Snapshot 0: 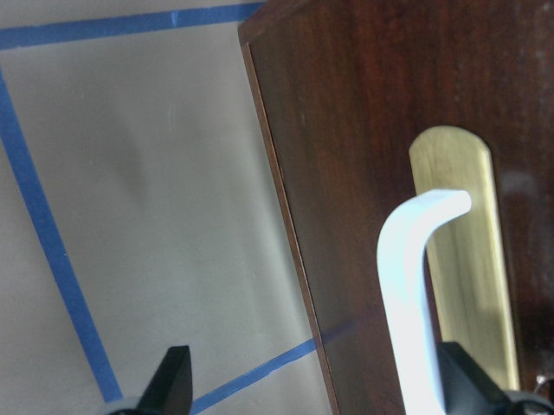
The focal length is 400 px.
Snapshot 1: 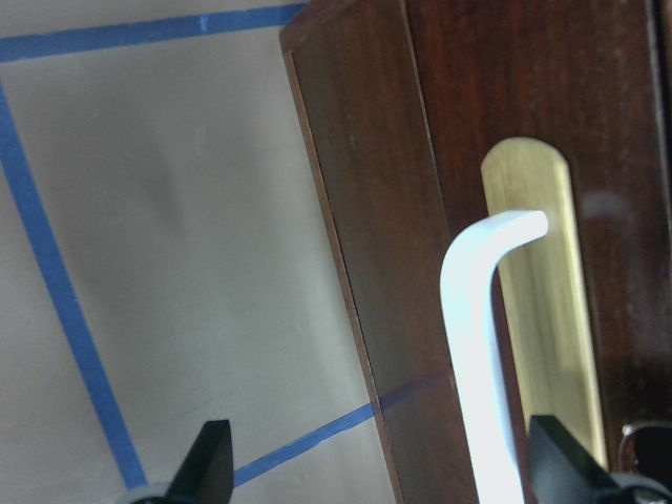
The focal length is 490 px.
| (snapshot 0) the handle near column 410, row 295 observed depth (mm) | 130 |
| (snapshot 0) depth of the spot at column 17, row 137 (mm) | 209 |
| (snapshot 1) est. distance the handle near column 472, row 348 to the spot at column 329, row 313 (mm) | 166 |
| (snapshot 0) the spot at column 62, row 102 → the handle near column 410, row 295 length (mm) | 201 |
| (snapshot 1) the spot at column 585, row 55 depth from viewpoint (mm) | 115 |
